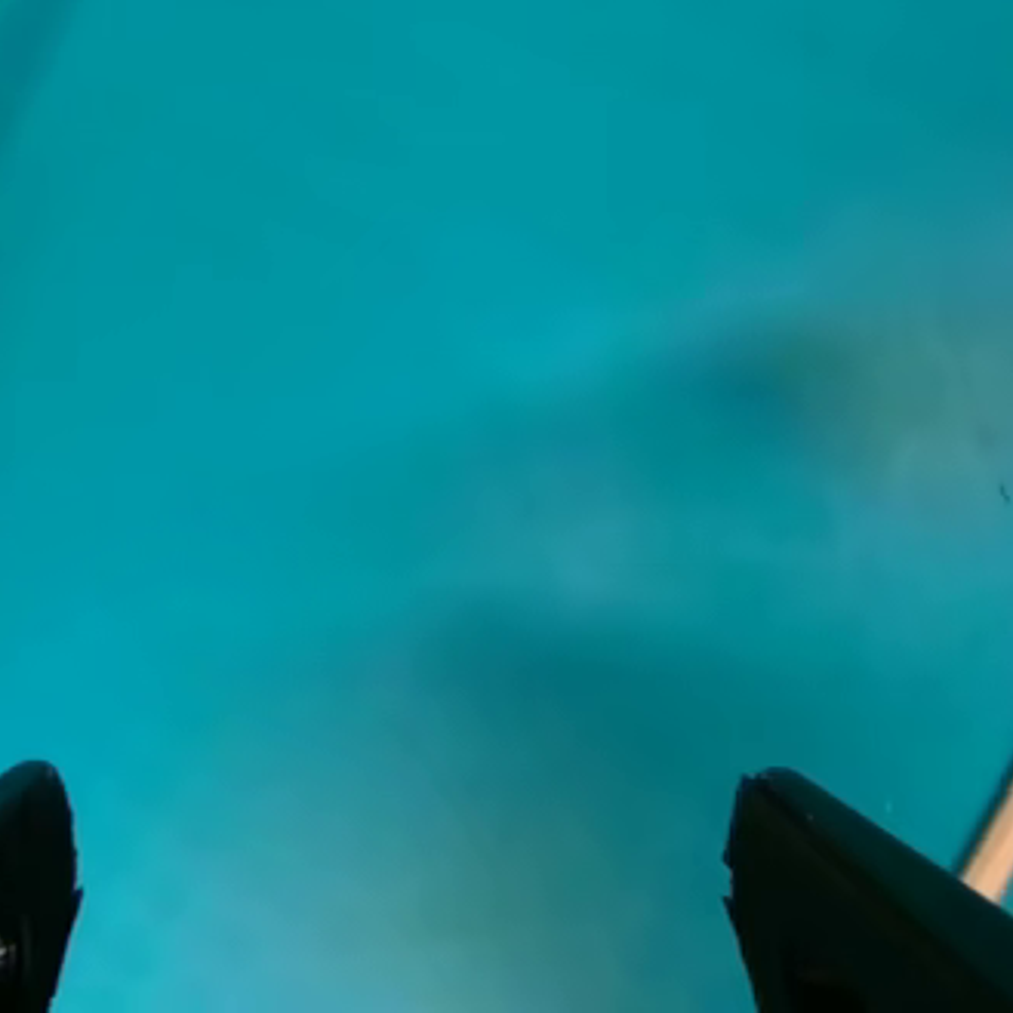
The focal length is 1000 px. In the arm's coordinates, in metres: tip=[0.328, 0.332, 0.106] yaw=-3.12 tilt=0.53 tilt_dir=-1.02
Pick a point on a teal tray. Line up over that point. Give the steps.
Teal tray: pixel (543, 309)
Where the gripper would land: (558, 643)
Offset right in the picture ≈ -0.003 m
Offset up in the picture ≈ 0.067 m
Picture right, in the arm's axes = (cos(yaw), sin(yaw)) = (cos(-3.12), sin(-3.12)) = (-1.000, -0.022)
Picture up, in the arm's axes = (-sin(yaw), cos(yaw)) = (0.022, -1.000)
Move = offset right × picture right + offset up × picture up = -0.003 × (-1.000, -0.022) + 0.067 × (0.022, -1.000) = (0.004, -0.067) m
Goal = tip + move = (0.328, 0.332) + (0.004, -0.067) = (0.332, 0.265) m
Distance to move = √(0.004² + (-0.067)²) = 0.067 m
Already lined up (within 0.02 m)? 0.067 ≥ 0.02, so no
